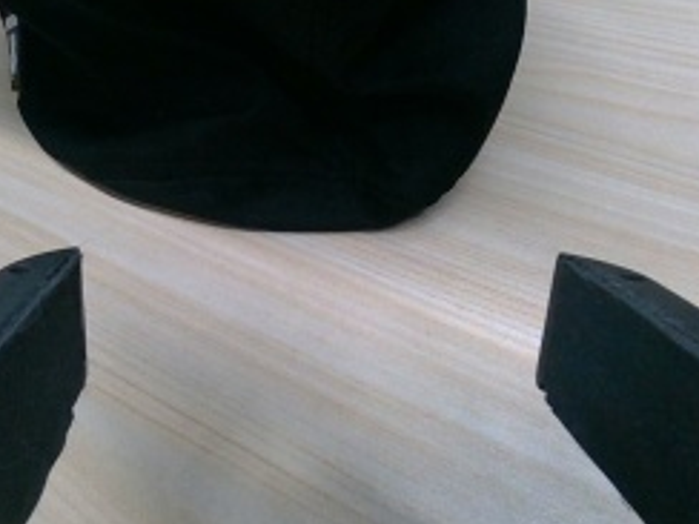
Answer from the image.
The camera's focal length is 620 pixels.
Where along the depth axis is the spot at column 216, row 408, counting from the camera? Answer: Roughly 14.0 cm
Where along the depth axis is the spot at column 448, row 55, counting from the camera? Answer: Roughly 17.7 cm
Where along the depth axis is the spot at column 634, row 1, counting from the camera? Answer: Roughly 28.1 cm
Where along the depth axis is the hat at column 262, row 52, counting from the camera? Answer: Roughly 16.7 cm
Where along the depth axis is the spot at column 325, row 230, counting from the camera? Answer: Roughly 18.1 cm
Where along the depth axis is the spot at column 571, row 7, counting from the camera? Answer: Roughly 27.6 cm
